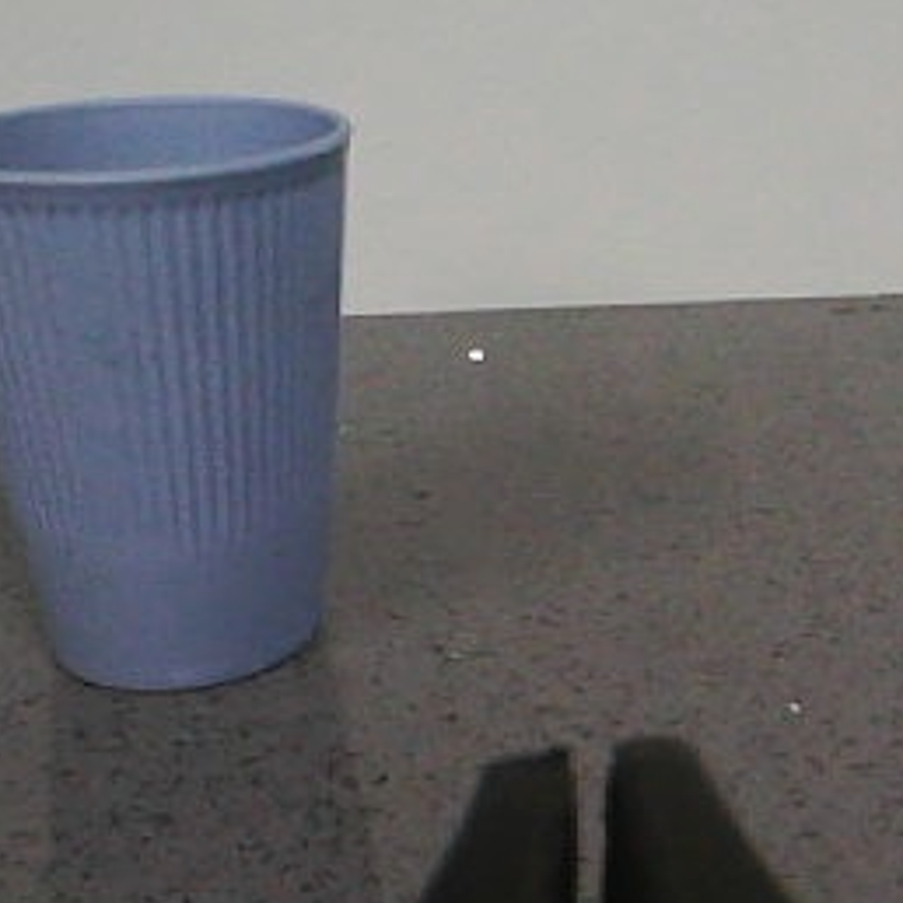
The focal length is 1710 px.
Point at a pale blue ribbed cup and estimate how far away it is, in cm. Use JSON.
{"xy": [141, 250], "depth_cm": 29.7}
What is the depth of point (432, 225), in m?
0.580
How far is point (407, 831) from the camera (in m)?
0.294
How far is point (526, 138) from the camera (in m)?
0.570
